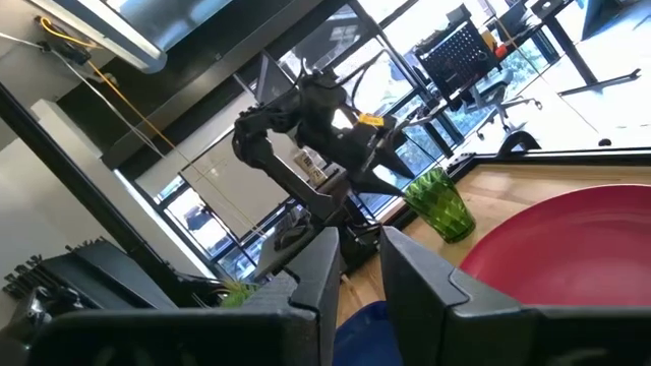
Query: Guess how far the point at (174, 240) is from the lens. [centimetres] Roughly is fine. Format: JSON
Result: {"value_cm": 326}
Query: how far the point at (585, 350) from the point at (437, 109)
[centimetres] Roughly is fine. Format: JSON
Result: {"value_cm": 259}
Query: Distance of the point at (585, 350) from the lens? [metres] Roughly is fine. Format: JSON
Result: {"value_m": 0.04}
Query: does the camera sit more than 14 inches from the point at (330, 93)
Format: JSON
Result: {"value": true}
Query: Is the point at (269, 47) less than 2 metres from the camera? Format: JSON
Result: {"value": false}
